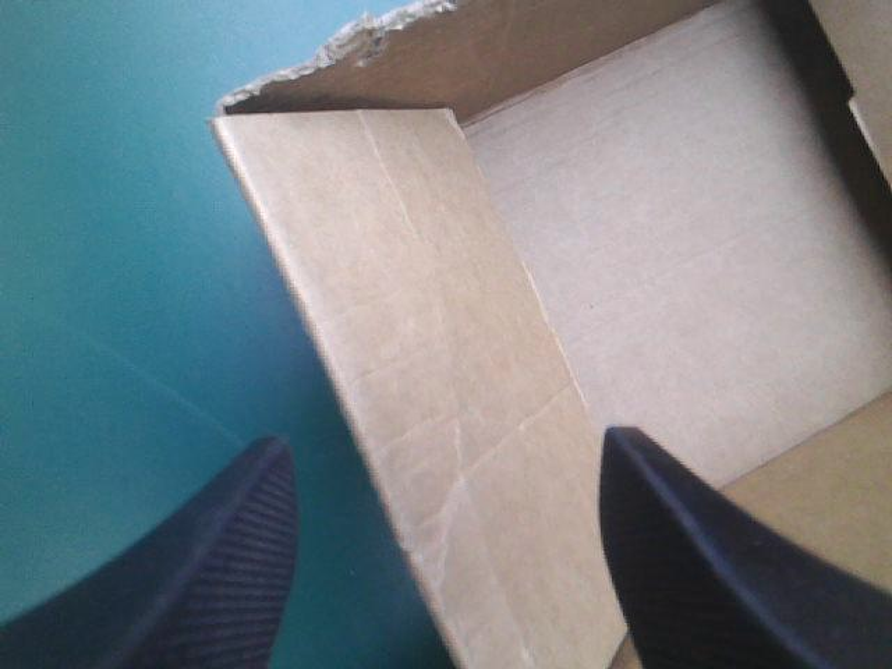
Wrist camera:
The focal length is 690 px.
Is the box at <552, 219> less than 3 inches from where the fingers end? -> no
